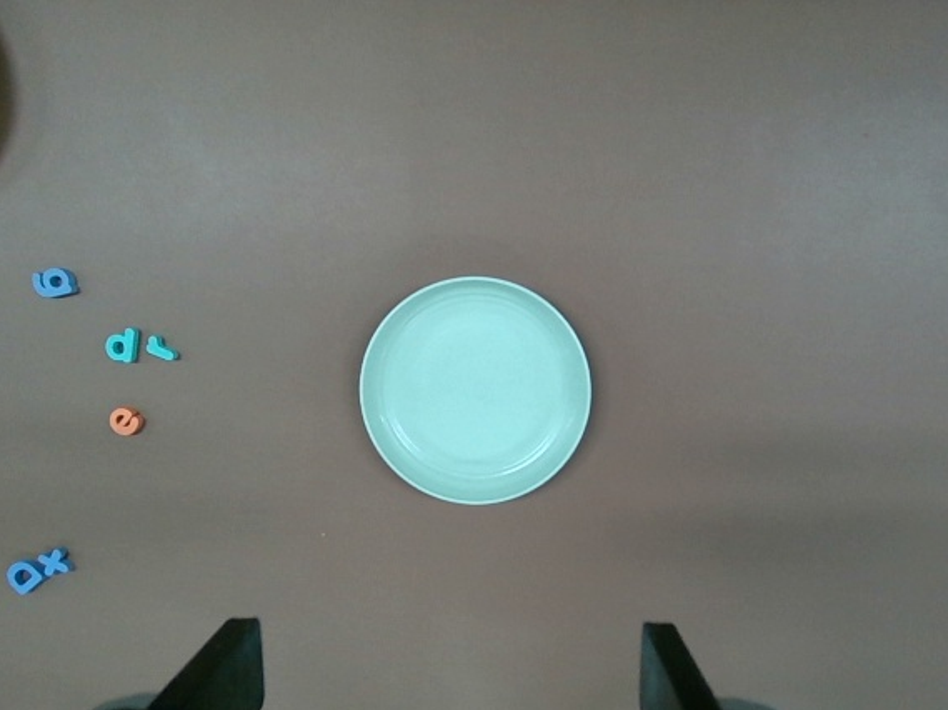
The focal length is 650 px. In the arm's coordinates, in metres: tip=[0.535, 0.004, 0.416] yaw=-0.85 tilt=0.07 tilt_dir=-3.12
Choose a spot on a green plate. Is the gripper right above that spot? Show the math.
Green plate: at (475, 390)
Spot straight below the gripper: (503, 392)
Offset right in the image ≈ -0.026 m
Offset up in the image ≈ 0.001 m
Image right, in the arm's axes = (cos(yaw), sin(yaw)) = (cos(-0.85), sin(-0.85)) = (0.660, -0.751)
Image up, in the arm's axes = (-sin(yaw), cos(yaw)) = (0.751, 0.660)
Move = offset right * image right + offset up * image up = -0.026 * (0.660, -0.751) + 0.001 * (0.751, 0.660) = (-0.016, 0.020) m
New position = tip + move = (0.535, 0.004) + (-0.016, 0.020) = (0.519, 0.024) m
Distance to move = sqrt((-0.016)^2 + 0.020^2) = 0.026 m
Lined up (within 0.02 m)? 0.026 >= 0.02, so no
